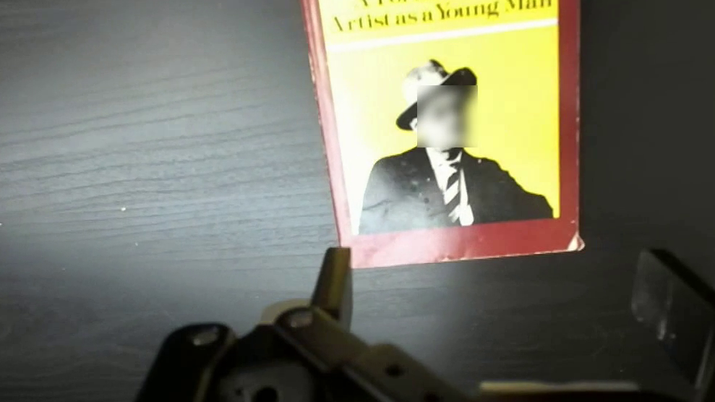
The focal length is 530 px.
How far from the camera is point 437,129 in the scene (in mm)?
220

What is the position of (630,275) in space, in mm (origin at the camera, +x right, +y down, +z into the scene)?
(130, 36, 245)

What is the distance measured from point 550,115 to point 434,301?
106 mm

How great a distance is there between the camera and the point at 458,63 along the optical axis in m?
0.211

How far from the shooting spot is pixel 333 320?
4.68 inches

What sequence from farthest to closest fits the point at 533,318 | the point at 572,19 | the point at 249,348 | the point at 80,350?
the point at 80,350
the point at 533,318
the point at 572,19
the point at 249,348

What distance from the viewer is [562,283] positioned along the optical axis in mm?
250

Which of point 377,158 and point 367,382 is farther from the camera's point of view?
point 377,158

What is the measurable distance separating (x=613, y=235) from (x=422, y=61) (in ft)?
0.395

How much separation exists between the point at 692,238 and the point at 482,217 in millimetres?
101

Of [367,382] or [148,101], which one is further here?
[148,101]

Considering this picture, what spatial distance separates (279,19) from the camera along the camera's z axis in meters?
0.225

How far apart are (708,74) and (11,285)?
1.131ft

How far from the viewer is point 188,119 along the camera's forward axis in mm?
244

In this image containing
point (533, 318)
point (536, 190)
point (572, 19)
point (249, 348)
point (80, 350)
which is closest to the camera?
point (249, 348)

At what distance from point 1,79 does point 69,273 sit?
0.097 m

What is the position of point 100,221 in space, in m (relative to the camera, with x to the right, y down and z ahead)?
(-0.124, 0.010, 0.267)

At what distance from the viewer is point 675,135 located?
22.1 cm

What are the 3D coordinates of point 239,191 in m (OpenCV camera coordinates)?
(-0.055, -0.004, 0.253)

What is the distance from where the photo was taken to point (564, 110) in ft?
0.703

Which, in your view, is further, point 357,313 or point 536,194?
point 357,313

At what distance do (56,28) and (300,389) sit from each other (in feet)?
0.672

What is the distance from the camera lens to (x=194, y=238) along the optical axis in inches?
10.41
